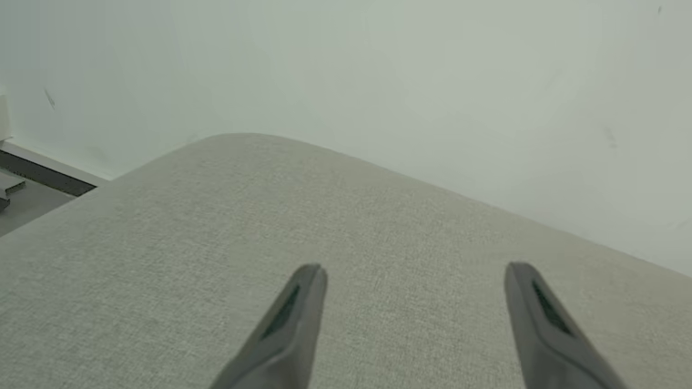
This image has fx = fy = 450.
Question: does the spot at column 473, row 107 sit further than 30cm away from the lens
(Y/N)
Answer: Y

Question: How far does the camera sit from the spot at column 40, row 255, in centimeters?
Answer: ~26.8cm

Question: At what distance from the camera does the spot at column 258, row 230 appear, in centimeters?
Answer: ~31.8cm

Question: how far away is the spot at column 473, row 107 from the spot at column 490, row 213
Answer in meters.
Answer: ~0.233m

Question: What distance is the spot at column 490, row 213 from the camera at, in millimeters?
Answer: ~427mm

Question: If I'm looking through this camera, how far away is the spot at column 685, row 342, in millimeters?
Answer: ~286mm

